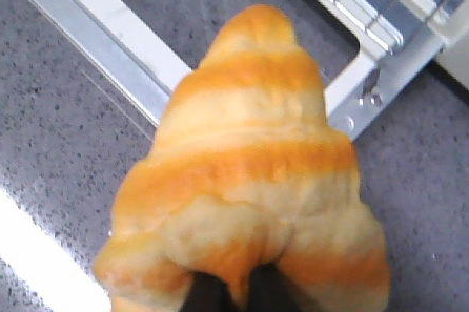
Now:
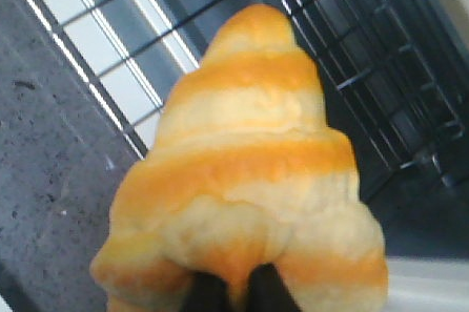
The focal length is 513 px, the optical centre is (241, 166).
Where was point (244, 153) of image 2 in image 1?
moved
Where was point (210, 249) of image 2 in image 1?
moved
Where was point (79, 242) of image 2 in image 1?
hidden
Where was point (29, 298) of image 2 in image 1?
hidden
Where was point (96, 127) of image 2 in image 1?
out of view
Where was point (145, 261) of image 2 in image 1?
moved
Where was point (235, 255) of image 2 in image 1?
moved
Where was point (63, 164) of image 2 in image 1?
[219, 0]
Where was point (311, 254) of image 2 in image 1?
moved
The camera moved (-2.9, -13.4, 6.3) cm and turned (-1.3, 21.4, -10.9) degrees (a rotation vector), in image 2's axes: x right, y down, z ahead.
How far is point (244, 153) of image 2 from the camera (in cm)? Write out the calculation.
Same point in image 1: it moved, so can't triangulate
Estimated depth ≈ 11.7 cm
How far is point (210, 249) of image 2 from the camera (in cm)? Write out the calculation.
Same point in image 1: it moved, so can't triangulate
Estimated depth ≈ 10.7 cm
